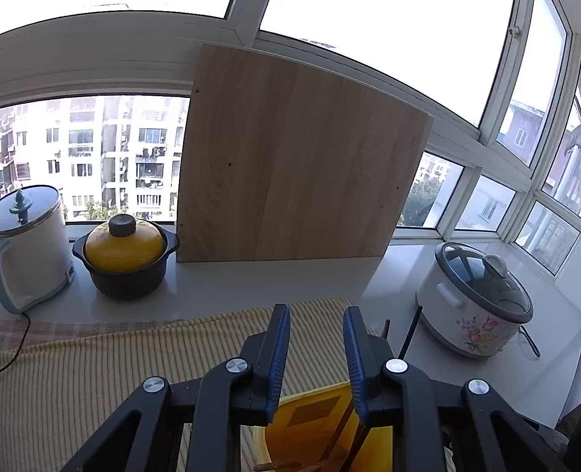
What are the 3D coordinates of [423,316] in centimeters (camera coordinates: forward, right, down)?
(50.5, 27.4, 16.7)

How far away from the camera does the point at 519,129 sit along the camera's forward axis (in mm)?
891

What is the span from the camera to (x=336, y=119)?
497mm

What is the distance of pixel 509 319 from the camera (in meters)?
0.36

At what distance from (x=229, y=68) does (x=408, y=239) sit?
0.79 meters

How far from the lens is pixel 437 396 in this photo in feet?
0.20

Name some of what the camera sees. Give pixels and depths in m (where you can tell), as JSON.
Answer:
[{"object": "wooden board", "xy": [296, 159], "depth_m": 0.513}, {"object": "striped cloth", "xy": [91, 391]}, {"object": "yellow lid", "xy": [125, 255], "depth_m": 0.371}, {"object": "white kettle", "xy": [25, 248]}]

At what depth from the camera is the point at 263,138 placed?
1.533 feet

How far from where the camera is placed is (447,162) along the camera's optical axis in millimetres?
836

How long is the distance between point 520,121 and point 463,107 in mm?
497

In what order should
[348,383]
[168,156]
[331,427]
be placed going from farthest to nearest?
[168,156], [331,427], [348,383]

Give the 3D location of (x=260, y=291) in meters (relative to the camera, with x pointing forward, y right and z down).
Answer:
(0.515, -0.059, 0.106)

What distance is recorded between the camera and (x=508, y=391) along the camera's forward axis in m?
0.38

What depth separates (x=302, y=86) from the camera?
1.444 feet

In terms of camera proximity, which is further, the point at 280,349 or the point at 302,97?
the point at 302,97

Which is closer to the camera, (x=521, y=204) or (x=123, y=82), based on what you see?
(x=123, y=82)

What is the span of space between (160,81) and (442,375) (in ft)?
2.40

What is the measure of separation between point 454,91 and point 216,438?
98.2 centimetres
